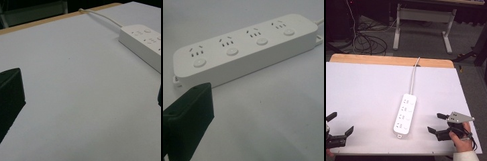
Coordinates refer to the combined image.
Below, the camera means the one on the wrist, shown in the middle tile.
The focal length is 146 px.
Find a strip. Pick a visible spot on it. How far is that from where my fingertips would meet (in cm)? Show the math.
Where the fingertips would meet: pixel (268, 88), depth ~ 11.2 cm
Strip: pixel (245, 47), depth ~ 19.2 cm
Ahead = object depth - fingertip depth = 19.2 - 11.2 = 8.0 cm
Right of the fingertips ~ -2.4 cm
Down from the fingertips ~ -5.0 cm
Distance = sqrt(ahead**2 + right**2 + down**2) = sqrt(8.0**2 + (-2.4)**2 + (-5.0)**2) = 9.7 cm
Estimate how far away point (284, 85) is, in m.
0.183
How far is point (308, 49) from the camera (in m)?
0.222
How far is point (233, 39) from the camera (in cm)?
20.7
